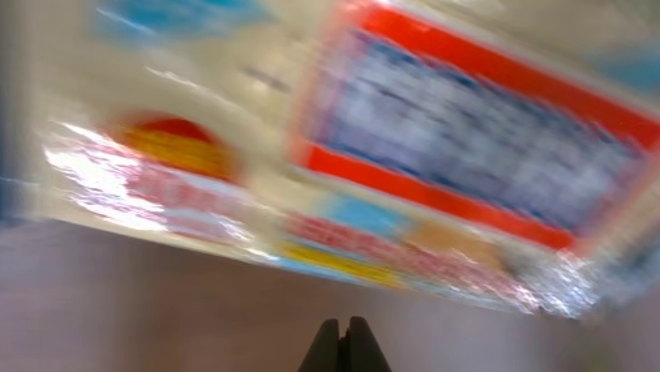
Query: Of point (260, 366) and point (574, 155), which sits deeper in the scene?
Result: point (260, 366)
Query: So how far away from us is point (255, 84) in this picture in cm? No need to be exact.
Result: 12 centimeters
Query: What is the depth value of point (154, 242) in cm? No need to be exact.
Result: 15 centimeters
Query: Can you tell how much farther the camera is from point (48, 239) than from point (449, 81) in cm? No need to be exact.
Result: 2 centimeters
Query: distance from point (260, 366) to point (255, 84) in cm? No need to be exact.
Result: 15 centimeters
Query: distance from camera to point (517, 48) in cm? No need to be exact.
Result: 12 centimeters
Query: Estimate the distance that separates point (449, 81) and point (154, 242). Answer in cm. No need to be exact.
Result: 11 centimeters
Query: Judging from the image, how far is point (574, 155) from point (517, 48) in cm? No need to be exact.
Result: 5 centimeters
